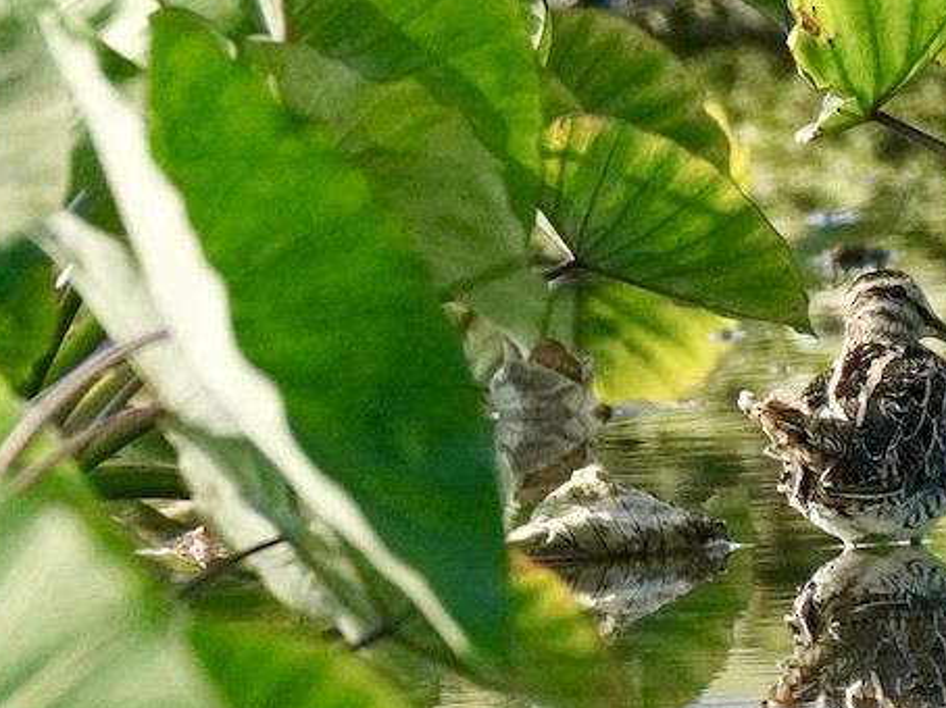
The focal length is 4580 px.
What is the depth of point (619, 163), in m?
2.059
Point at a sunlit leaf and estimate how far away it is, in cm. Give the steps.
Position in the image: (305, 325)
Opposite edges: (161, 19), (501, 640)
Size in the image = sqrt((501 - 161)^2 + (640 - 19)^2) = 708 px
Physical size: about 22.6 cm
Depth = focal length * physical size / size in the image = 4580 * 22.6 / 708 = 146.2 cm
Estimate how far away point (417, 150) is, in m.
1.716
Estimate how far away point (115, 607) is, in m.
1.315
